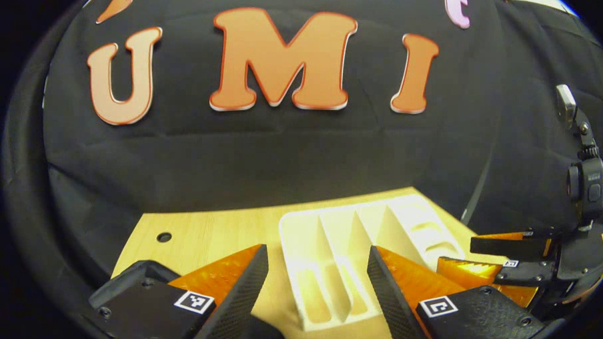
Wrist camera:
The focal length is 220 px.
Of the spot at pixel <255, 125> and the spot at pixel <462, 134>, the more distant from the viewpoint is the spot at pixel <462, 134>.
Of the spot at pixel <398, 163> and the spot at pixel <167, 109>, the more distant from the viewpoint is the spot at pixel <398, 163>.
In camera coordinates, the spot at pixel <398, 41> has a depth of 48.1 centimeters.
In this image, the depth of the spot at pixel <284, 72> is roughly 48.2 centimeters.
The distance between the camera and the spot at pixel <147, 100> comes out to 44.1 centimeters.
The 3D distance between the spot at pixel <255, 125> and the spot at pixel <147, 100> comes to 33.3 centimeters.
